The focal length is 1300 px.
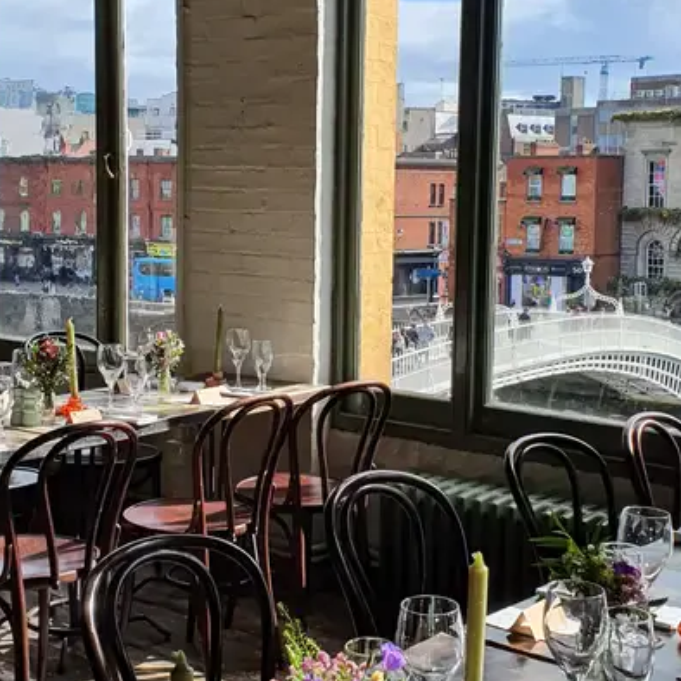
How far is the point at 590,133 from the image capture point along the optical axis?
4.51m

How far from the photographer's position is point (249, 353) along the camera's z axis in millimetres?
5228

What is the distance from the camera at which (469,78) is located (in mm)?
4766

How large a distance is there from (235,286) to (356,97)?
0.93m

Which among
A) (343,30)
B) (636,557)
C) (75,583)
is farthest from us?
(343,30)

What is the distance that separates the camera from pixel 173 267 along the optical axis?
228 inches

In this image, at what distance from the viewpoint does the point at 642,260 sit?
4433mm

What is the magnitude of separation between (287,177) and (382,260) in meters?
0.50

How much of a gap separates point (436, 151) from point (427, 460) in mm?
1181

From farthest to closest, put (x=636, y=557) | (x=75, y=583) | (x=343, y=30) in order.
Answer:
1. (x=343, y=30)
2. (x=75, y=583)
3. (x=636, y=557)

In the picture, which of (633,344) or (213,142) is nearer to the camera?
(633,344)

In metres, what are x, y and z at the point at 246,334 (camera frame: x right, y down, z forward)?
(-0.38, -0.03, 5.26)

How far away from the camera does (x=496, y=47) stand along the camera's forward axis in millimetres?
4716

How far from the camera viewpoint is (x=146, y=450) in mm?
5194

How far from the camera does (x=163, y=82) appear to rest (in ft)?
18.9

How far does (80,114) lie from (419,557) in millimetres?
3698

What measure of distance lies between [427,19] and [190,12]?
42.8 inches

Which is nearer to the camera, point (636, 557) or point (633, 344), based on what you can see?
point (636, 557)

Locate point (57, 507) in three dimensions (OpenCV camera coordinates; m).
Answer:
(-1.27, 0.75, 5.87)

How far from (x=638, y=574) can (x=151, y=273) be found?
4.03m

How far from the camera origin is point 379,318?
17.0 feet

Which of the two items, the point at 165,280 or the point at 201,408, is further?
the point at 165,280

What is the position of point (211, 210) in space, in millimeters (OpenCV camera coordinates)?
(-541, -548, 5445)
